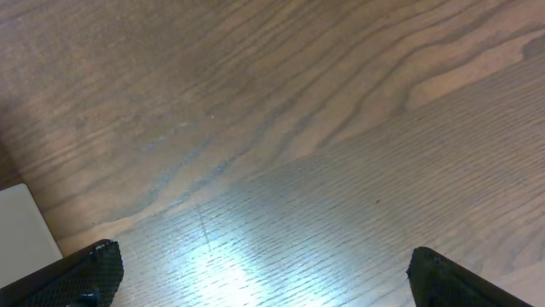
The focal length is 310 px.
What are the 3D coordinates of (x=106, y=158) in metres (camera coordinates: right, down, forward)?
(-0.139, 0.004, 0.251)

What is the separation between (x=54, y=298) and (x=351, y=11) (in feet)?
0.826

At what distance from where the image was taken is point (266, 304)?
28.1 cm

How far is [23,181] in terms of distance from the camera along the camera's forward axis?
0.251m

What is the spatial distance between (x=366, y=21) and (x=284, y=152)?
12.2 cm

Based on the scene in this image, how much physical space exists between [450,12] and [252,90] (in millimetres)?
167

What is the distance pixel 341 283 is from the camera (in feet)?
0.921

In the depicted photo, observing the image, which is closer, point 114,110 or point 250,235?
point 114,110

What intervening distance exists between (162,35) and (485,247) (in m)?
0.333

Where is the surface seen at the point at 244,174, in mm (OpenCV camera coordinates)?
(-24, 18, 259)

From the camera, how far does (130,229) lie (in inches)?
10.34

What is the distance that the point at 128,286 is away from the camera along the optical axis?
272mm

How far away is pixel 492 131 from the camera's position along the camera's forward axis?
0.862 feet

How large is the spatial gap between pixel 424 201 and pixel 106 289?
0.258 m

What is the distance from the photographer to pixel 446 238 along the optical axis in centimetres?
27.7

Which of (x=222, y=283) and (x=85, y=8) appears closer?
(x=85, y=8)

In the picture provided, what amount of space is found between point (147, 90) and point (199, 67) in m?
0.046

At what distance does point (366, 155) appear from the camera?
26.1 centimetres

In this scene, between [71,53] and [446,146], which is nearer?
[71,53]

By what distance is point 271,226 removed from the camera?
26.8 cm

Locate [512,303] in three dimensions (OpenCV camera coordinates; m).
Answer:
(0.049, 0.031, 0.063)
